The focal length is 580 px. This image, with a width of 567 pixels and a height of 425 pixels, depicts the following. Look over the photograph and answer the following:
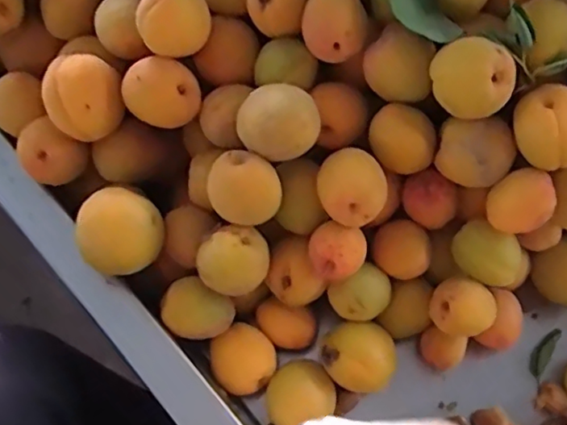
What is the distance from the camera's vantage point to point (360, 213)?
0.30 meters

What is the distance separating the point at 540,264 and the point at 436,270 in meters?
0.07

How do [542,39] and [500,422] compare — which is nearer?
[542,39]

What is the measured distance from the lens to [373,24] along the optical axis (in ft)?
1.06

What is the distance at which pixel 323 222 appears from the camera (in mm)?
317

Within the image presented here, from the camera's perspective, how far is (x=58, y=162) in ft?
1.14

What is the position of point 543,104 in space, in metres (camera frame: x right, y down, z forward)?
(0.131, -0.054, 0.285)

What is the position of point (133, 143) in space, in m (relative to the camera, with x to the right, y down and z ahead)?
(-0.083, -0.037, 0.350)

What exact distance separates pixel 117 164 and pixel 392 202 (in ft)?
0.52

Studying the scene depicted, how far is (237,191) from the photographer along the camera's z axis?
30.1 cm

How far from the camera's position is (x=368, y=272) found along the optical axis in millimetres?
325

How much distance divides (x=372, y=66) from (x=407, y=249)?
0.334 ft

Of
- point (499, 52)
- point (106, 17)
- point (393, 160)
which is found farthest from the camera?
point (106, 17)

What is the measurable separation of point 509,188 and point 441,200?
0.04 metres

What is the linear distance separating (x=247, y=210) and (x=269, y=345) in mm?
83

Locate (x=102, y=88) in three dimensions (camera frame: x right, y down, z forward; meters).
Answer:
(-0.091, -0.062, 0.323)

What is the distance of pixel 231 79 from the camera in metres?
0.34

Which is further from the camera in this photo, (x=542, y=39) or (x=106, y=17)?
(x=106, y=17)

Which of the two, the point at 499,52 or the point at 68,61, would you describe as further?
the point at 68,61

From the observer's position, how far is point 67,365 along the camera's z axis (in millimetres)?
333

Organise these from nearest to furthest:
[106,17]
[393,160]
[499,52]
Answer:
[499,52], [393,160], [106,17]

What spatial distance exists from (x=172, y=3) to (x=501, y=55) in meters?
0.17

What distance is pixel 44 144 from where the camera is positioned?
34.2cm
